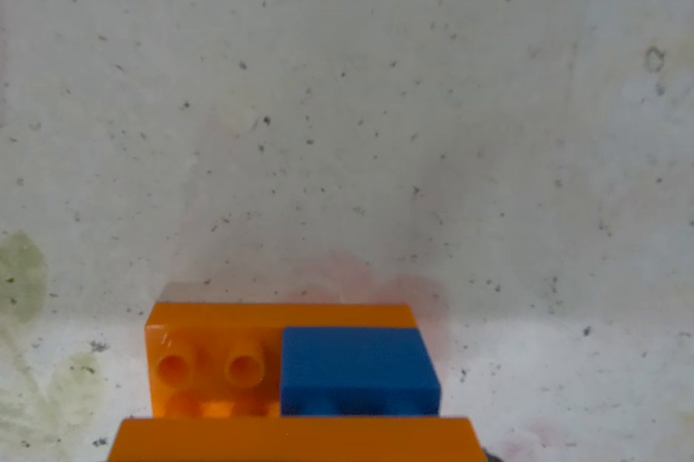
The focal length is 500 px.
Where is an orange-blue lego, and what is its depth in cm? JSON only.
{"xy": [358, 369], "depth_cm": 10.4}
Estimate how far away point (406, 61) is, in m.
0.107
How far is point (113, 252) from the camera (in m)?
0.120
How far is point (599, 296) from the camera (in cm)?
12.4
